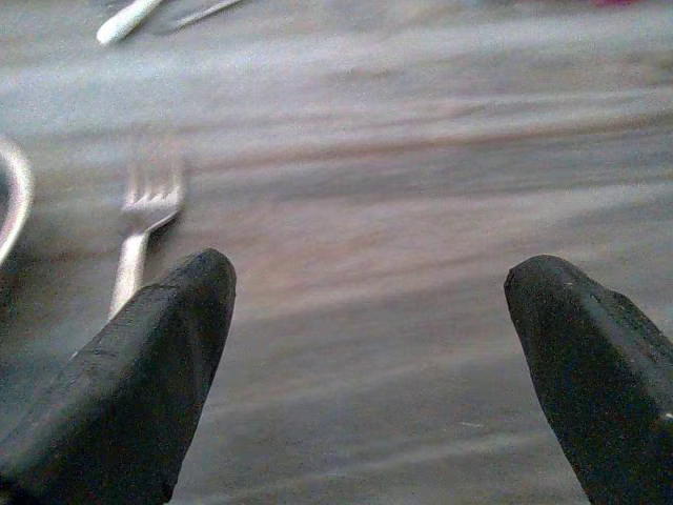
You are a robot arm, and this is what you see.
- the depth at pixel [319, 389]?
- Pixel [319, 389] has a depth from the camera of 4.5 inches.
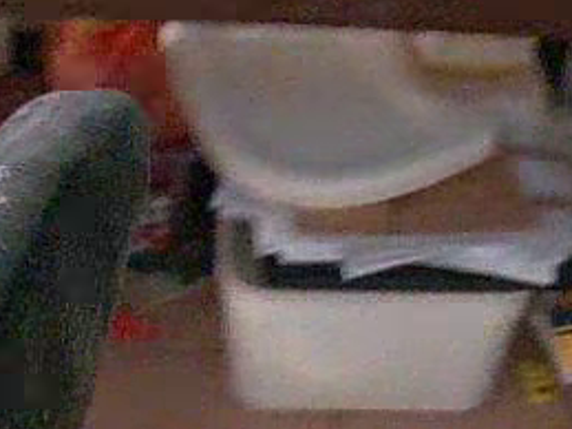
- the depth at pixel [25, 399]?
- Pixel [25, 399] has a depth from the camera of 2.8 inches.
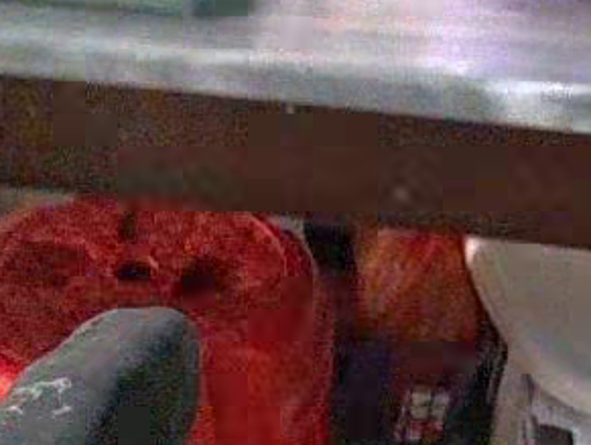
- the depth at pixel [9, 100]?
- Pixel [9, 100] has a depth from the camera of 15.1 inches.
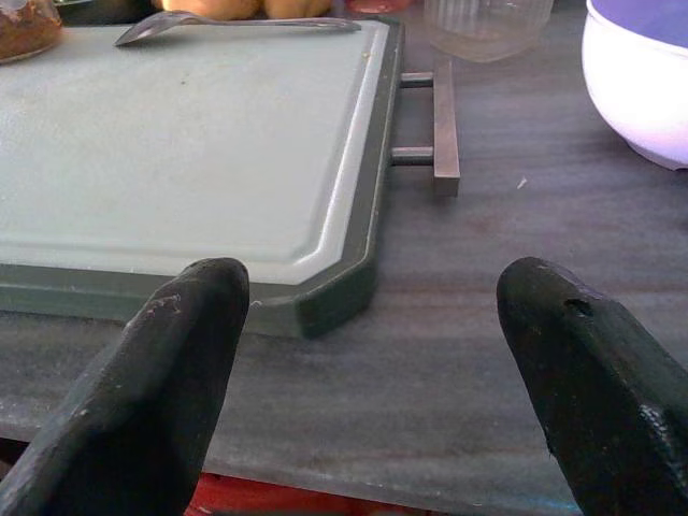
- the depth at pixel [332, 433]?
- Pixel [332, 433] has a depth from the camera of 4.9 inches.
